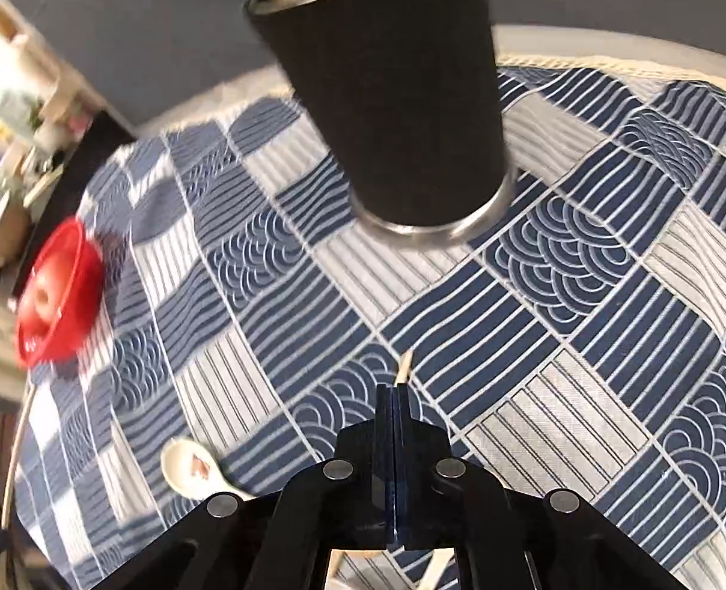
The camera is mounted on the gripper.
pixel (192, 334) vs pixel (274, 482) nearer camera: pixel (274, 482)
pixel (213, 512) vs pixel (428, 29) nearer camera: pixel (213, 512)
pixel (284, 115) vs pixel (638, 140) nearer camera: pixel (638, 140)
pixel (586, 134) depth from viewpoint: 20.8 centimeters
true distance pixel (192, 334) to pixel (213, 512): 21.5 centimeters
